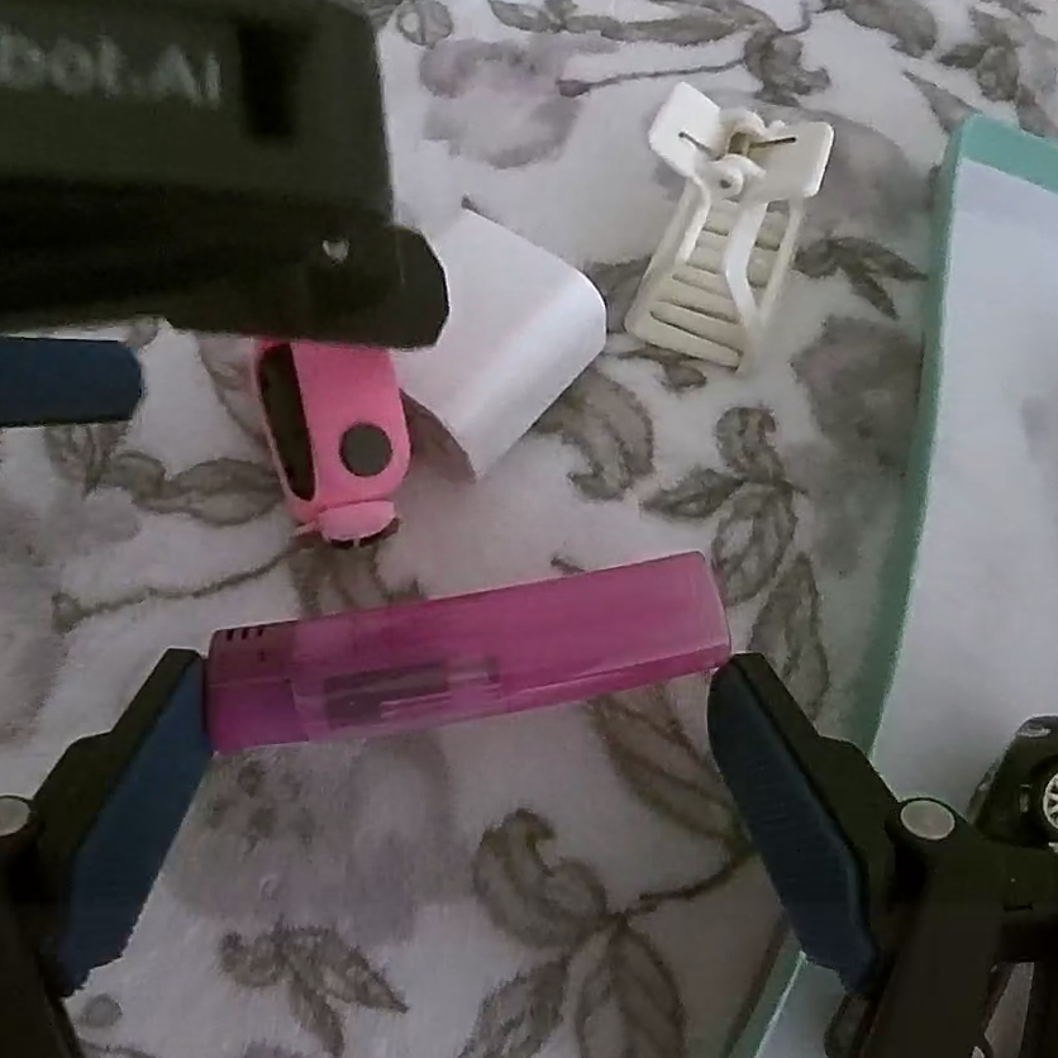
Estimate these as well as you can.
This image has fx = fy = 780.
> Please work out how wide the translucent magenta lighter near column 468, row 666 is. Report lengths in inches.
Just about 0.7 in.
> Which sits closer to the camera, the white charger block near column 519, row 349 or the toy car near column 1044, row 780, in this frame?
The closer one is the toy car.
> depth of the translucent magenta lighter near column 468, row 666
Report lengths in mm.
112 mm from the camera.
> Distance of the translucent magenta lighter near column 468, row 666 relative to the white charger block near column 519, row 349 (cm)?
Somewhere around 6.1 cm.
